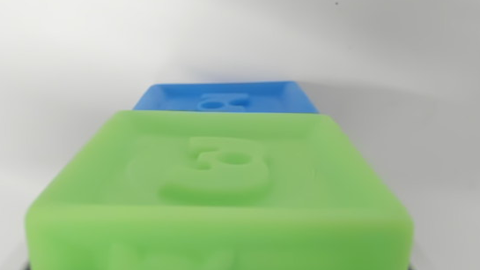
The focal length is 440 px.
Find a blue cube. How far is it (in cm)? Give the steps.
Location: (273, 96)
Opposite edges: (143, 97), (306, 97)
Span in pixels = 306 − 143 = 163 px
Actual span ≈ 5.5 cm
Depth = focal length × actual span / span in pixels = 440 × 5.5 / 163 = 14.8 cm
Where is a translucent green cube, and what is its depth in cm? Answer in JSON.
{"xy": [191, 227], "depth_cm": 7.2}
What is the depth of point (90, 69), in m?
0.164
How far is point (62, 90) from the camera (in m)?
0.166
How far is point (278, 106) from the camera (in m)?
0.145
